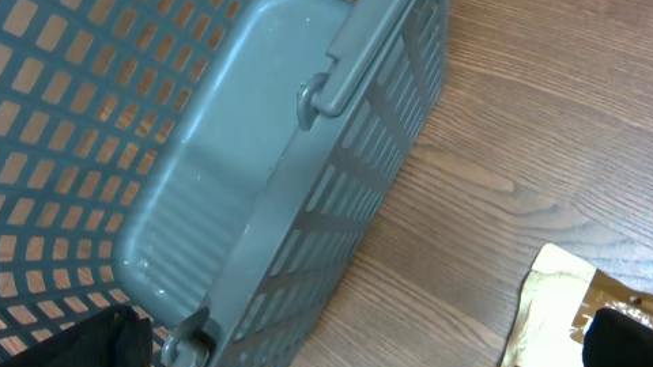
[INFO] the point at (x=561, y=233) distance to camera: 361 mm
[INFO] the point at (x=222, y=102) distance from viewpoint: 478 mm
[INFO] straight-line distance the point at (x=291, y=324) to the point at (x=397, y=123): 156 mm
